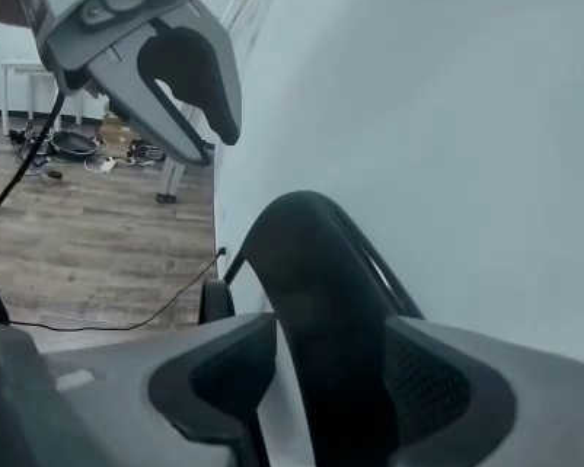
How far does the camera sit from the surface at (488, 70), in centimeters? Approx. 9.5 centimeters
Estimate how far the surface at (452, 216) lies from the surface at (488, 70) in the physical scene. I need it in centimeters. Approx. 11.9 centimeters
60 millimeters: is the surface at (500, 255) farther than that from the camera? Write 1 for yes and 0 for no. 1
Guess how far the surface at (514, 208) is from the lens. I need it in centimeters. Approx. 9.4 centimeters
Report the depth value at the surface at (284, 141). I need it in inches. Approx. 17.8 inches
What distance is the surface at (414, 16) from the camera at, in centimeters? Approx. 14.7 centimeters
